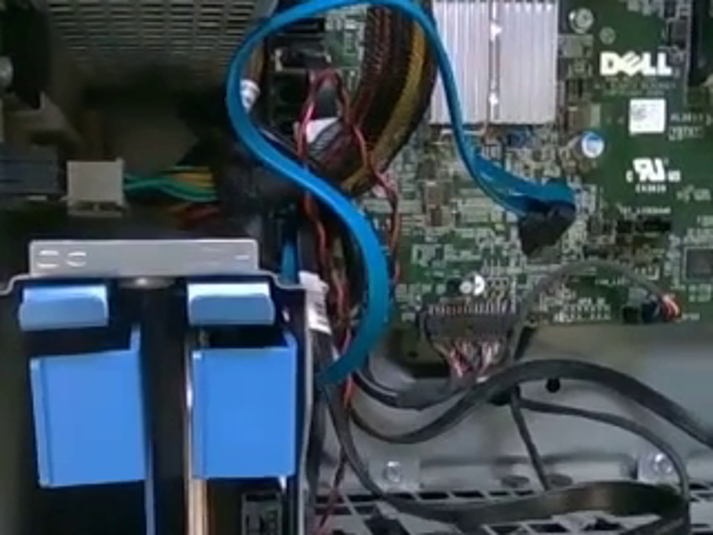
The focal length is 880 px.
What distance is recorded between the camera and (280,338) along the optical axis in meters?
0.175

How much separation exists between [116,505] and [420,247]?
0.141 m

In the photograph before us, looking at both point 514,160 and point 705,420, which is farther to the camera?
point 705,420

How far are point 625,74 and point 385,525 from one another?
0.588 ft

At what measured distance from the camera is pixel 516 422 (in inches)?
12.99

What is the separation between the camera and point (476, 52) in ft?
1.030

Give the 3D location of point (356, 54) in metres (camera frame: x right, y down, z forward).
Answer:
(-0.001, -0.068, 0.294)

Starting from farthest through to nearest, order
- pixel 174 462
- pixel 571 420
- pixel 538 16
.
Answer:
1. pixel 571 420
2. pixel 538 16
3. pixel 174 462

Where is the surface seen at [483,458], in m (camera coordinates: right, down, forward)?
(0.048, 0.073, 0.340)

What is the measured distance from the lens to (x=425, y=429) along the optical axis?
1.085 feet

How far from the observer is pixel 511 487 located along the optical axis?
330mm

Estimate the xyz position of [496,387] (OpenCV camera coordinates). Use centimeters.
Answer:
(5.0, 4.4, 32.5)

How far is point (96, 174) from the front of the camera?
21.5 centimetres

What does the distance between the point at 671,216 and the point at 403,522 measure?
15.0 cm

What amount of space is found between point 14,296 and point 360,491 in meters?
0.182

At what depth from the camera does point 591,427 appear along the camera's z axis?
1.142 ft

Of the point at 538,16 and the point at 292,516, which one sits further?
the point at 538,16

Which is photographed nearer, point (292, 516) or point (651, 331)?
point (292, 516)

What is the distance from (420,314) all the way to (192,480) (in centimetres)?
15.6

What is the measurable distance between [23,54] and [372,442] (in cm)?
19.7

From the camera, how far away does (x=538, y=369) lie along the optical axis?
13.09 inches

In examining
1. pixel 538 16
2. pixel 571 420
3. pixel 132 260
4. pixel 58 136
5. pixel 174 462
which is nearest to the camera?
pixel 132 260

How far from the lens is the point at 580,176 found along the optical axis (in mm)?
331
